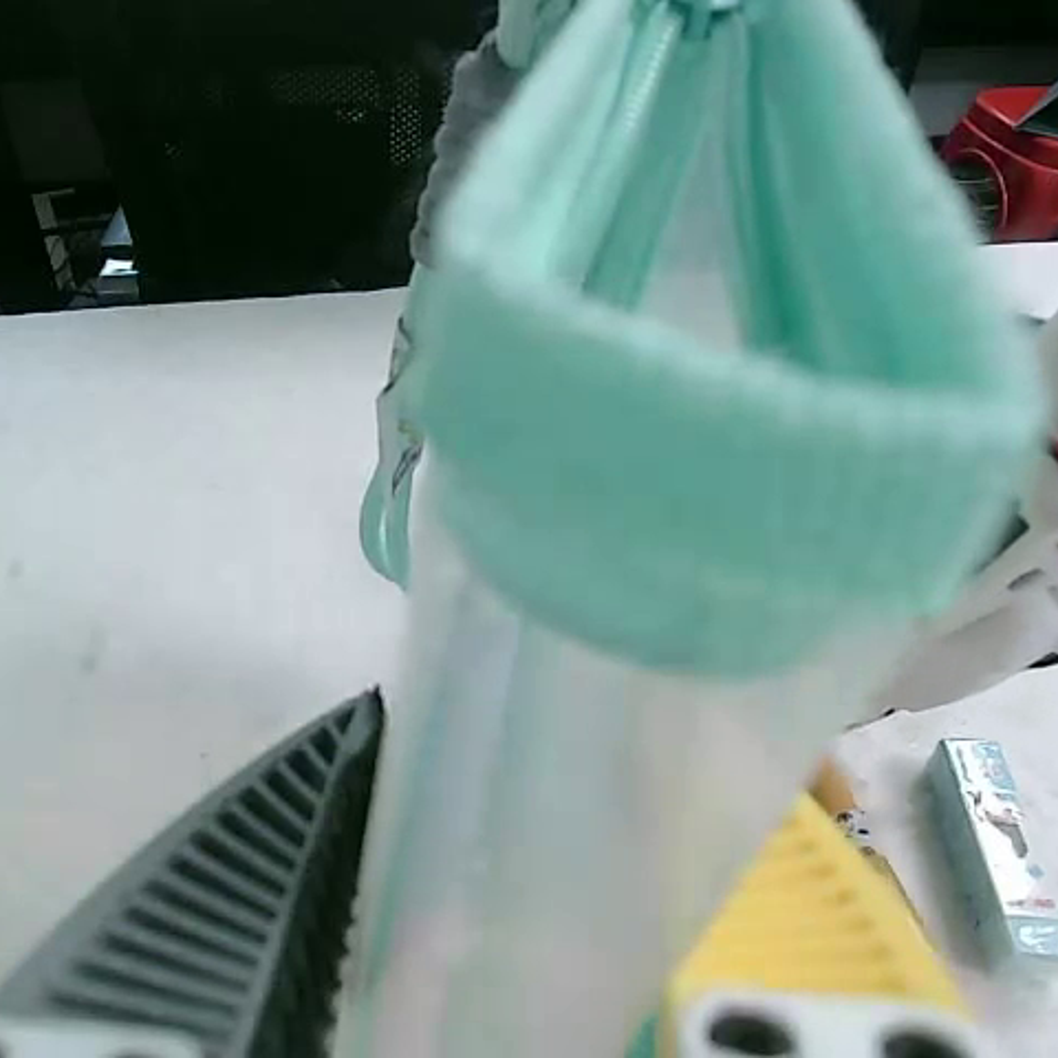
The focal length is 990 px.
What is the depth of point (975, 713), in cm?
29.2
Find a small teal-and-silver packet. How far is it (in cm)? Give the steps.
Position in the image: (999, 851)
Edges: (949, 738), (1034, 958)
Size in the image = √((1034 − 949)² + (958 − 738)²) = 236 px
True size ≈ 5.7 cm
Distance = focal length × true size / size in the image = 990 × 5.7 / 236 = 23.9 cm
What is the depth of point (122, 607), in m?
0.32
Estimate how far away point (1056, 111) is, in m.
1.42
